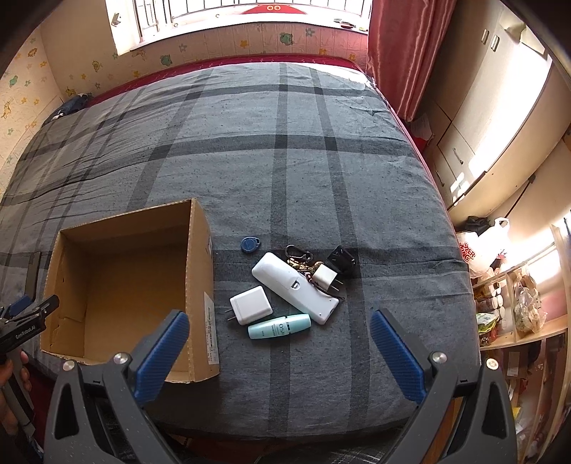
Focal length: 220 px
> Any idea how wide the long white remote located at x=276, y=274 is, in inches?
1.7 in
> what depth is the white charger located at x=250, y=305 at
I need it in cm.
29.9 cm
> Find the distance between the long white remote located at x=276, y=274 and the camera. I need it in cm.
32.4 cm
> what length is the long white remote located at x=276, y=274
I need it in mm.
133 mm
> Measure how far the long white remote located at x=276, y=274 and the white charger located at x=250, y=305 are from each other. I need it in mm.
60 mm
